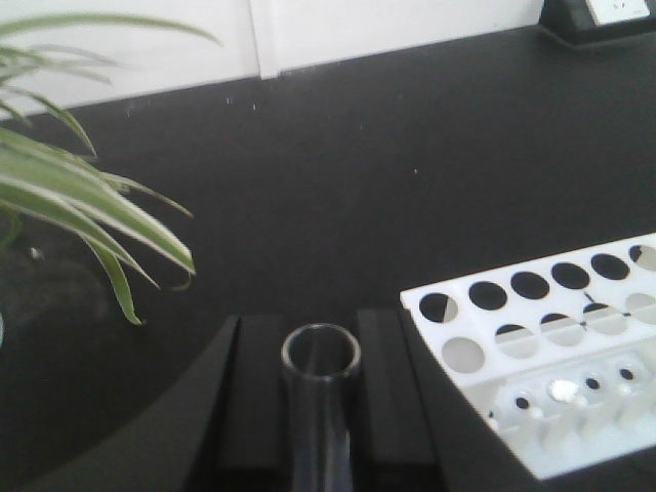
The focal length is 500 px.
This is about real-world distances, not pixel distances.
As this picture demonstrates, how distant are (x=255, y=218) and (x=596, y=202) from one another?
34.0 cm

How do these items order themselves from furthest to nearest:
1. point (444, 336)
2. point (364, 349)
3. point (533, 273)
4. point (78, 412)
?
1. point (78, 412)
2. point (533, 273)
3. point (444, 336)
4. point (364, 349)

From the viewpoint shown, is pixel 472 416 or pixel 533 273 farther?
pixel 533 273

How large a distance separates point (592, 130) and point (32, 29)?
0.57 meters

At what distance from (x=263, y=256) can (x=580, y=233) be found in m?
0.30

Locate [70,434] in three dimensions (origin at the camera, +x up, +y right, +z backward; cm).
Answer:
(-14.9, -17.5, -35.9)

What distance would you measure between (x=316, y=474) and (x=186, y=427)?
0.127 feet

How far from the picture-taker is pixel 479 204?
0.51 metres

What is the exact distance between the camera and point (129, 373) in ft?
1.28

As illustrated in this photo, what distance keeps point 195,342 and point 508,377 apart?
0.24m

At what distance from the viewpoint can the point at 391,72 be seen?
28.06 inches

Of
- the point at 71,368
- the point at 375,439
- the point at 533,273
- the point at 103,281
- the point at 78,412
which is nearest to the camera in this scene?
the point at 375,439

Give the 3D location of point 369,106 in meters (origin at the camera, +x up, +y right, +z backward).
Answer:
(0.152, 0.067, -0.652)

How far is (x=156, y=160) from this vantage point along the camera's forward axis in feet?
1.93

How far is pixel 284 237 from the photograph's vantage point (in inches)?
19.25

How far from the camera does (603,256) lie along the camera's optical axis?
0.33m

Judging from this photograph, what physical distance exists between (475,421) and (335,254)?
0.39m

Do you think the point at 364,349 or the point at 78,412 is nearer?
the point at 364,349

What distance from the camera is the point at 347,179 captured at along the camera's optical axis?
1.796ft

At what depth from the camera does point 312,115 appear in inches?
25.27

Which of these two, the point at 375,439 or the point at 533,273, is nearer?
the point at 375,439

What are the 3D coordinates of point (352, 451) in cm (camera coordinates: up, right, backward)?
(-4.1, 0.6, -9.2)

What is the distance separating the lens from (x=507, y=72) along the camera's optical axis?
0.70 m
